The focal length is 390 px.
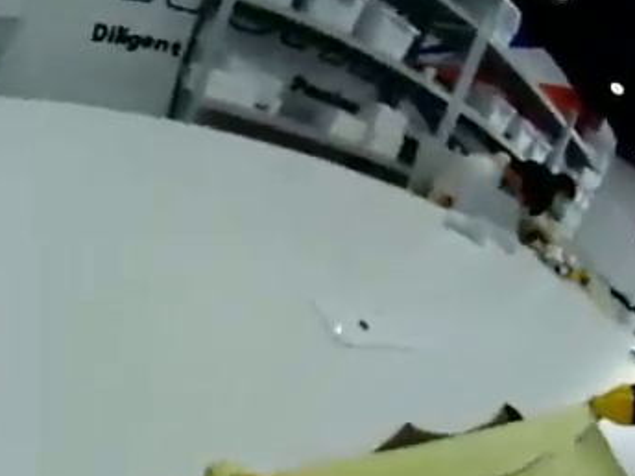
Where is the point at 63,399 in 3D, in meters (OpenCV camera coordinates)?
(-0.098, 0.062, 0.120)

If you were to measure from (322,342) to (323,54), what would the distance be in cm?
260.6

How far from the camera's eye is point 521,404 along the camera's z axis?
0.279 m

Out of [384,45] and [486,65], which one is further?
[486,65]

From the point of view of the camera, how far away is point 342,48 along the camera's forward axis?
6.949 ft

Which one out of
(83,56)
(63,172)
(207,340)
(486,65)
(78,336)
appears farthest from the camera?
(486,65)

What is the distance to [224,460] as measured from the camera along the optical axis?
13.2 cm

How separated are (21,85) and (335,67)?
1.994 m

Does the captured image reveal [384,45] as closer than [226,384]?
No

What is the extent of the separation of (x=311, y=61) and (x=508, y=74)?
152.5 centimetres

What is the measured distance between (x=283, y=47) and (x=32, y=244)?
2.473 metres

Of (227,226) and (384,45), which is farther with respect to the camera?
(384,45)

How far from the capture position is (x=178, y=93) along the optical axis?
2162mm

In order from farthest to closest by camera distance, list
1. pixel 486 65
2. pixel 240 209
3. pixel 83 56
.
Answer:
pixel 486 65, pixel 83 56, pixel 240 209

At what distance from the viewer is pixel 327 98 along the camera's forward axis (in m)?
2.649

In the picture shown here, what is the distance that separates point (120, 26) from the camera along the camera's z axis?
5.971ft

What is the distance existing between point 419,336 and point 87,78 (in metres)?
2.298

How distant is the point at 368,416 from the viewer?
192 mm

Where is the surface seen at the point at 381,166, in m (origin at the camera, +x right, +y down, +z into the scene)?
(0.472, -0.516, 2.799)

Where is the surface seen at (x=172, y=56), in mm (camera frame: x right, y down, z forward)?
(-782, -1117, 2053)

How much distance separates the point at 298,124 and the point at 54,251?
1881mm

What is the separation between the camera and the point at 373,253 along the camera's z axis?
43.7 centimetres

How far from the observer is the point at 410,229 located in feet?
2.084
